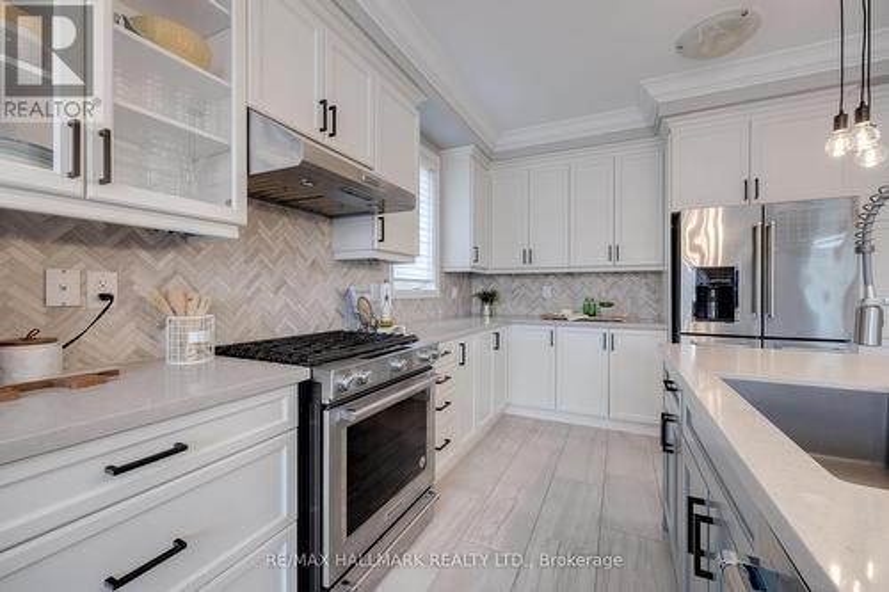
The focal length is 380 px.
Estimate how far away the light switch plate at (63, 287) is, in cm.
120.2
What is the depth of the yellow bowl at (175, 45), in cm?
128.2
